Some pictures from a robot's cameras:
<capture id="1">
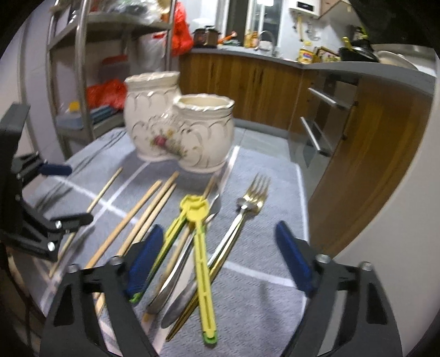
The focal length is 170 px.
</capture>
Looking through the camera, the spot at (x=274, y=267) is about 14.4 centimetres away.
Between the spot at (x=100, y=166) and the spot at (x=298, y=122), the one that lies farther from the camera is the spot at (x=298, y=122).
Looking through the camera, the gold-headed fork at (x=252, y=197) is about 21.2 centimetres away.
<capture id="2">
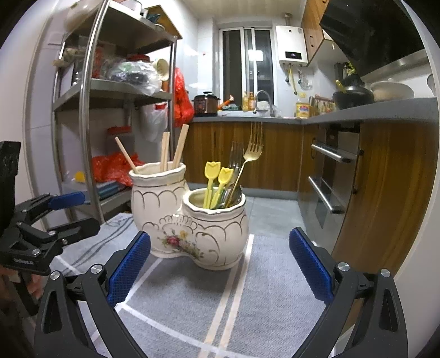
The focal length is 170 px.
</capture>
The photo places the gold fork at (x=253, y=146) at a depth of 25.7 centimetres.
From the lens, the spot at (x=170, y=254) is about 24.1 centimetres away.
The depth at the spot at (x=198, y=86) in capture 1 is 151.4 centimetres.
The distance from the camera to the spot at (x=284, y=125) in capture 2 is 146.9 centimetres.
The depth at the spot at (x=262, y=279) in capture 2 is 19.9 centimetres.
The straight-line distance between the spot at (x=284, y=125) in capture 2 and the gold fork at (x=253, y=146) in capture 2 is 139.8 centimetres.
